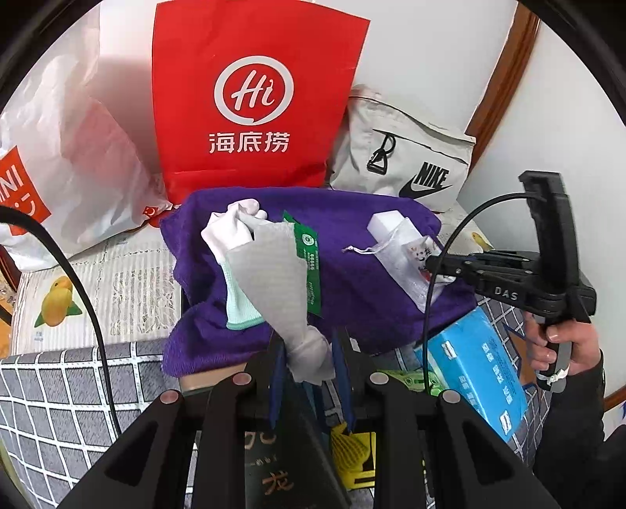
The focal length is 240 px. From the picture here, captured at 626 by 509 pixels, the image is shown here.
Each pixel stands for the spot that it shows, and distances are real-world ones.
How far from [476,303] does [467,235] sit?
0.243m

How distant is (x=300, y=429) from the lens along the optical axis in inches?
4.85

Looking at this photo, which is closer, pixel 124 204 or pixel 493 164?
pixel 124 204

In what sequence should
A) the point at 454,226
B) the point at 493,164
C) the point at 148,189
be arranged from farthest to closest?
the point at 493,164 → the point at 454,226 → the point at 148,189

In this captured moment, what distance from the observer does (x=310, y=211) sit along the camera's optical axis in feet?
1.028

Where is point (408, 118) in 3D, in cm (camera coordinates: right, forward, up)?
(15.4, 29.2, 23.5)

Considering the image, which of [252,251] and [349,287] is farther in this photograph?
[349,287]

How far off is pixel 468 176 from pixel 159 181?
0.778 meters

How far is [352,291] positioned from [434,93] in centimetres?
51.1

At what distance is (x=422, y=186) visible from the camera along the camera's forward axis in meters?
0.356

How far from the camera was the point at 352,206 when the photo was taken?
32.8cm

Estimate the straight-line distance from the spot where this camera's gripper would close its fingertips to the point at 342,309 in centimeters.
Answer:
11.7

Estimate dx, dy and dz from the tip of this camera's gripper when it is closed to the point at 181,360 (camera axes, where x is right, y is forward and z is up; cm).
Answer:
(-9.0, 1.6, -2.9)

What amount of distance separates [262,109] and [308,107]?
0.172ft

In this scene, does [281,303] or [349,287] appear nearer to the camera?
[281,303]

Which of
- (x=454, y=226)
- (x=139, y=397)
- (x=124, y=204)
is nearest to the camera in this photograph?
(x=139, y=397)

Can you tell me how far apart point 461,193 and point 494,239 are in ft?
0.591

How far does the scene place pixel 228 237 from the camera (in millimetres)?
220

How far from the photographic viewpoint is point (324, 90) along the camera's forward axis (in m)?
0.215

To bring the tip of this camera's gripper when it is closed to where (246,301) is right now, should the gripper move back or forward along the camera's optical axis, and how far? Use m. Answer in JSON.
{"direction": "forward", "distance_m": 0.066}

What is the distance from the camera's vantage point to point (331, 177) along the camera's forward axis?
0.365 meters

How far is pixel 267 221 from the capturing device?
264 mm

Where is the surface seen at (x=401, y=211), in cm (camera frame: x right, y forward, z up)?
(14.4, 34.7, 9.4)

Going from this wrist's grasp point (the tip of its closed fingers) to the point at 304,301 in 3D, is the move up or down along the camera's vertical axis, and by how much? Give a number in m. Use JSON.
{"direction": "up", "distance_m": 0.020}

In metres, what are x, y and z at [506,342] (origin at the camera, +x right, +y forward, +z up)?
(0.323, 0.280, -0.115)

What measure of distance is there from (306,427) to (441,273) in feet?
0.600

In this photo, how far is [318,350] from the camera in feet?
0.384
